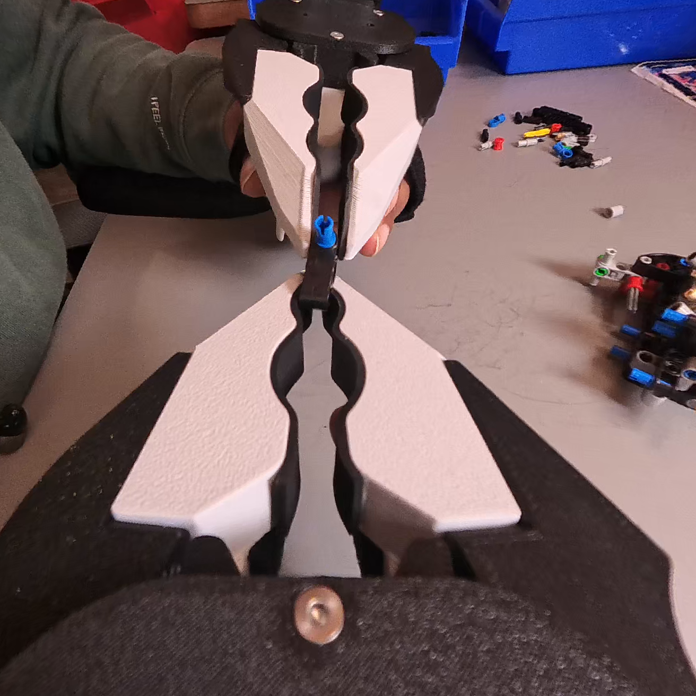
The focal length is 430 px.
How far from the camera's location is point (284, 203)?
0.12m

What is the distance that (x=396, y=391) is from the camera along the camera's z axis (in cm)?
8.8

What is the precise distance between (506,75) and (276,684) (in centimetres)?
55.9

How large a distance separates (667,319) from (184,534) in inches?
8.22

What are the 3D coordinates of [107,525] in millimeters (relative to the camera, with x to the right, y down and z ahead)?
(-36, 25, 63)

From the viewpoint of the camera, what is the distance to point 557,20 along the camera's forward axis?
410 mm

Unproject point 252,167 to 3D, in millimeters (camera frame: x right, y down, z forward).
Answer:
(-40, -74, 164)

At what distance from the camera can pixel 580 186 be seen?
1.044ft

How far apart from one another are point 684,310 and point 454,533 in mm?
187

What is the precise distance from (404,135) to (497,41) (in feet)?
1.28

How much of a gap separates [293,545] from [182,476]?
0.387 ft

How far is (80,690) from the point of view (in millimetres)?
45

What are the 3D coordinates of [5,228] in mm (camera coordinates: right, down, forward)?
(-195, -69, 224)

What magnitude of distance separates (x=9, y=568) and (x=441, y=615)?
56 mm

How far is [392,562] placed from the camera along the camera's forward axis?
0.277 feet

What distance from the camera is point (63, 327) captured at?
0.25m

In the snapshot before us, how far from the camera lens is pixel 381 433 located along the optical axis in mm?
79

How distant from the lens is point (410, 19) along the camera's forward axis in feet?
1.92
